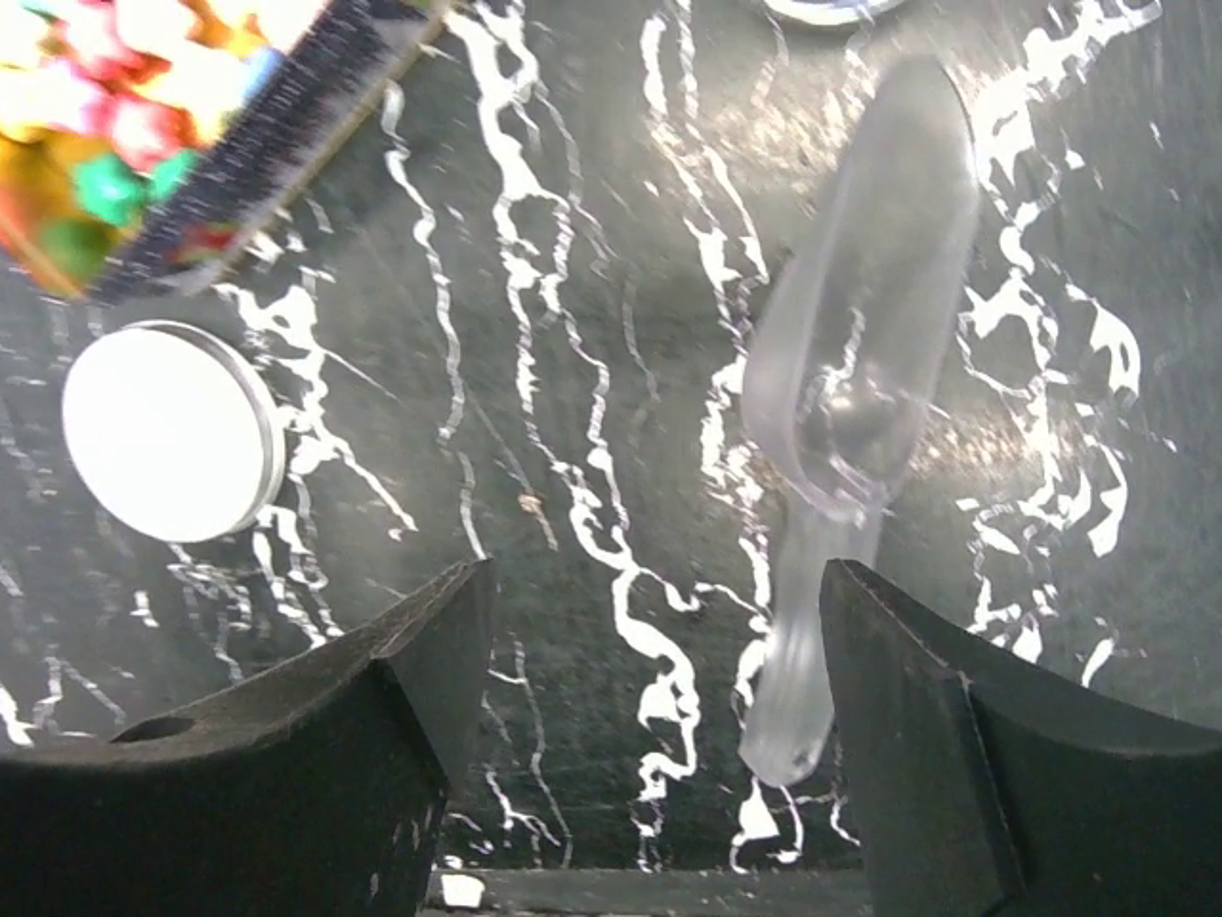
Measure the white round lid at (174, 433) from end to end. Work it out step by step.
Physical span: about 8.3 cm
Edges: (138, 325), (209, 539)
Span in the image = sqrt((209 - 138)^2 + (539 - 325)^2) = 225 px
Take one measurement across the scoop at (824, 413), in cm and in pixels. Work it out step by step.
Physical span: about 5.9 cm
Edges: (744, 388), (917, 442)
Span in the image = sqrt((917 - 744)^2 + (442 - 388)^2) = 181 px
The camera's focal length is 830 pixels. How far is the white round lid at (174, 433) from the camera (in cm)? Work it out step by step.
Distance from the camera = focal length * physical span / span in the image = 830 * 8.3 / 225 = 30.6 cm
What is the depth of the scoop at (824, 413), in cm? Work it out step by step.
Distance from the camera = focal length * physical span / span in the image = 830 * 5.9 / 181 = 27.1 cm
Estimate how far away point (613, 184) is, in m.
0.27
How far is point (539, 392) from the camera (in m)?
0.29
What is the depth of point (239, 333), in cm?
30.3
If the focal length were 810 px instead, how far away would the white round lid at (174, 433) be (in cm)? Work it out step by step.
Distance from the camera = focal length * physical span / span in the image = 810 * 8.3 / 225 = 29.9 cm
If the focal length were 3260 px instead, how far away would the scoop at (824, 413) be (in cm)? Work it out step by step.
Distance from the camera = focal length * physical span / span in the image = 3260 * 5.9 / 181 = 106.3 cm
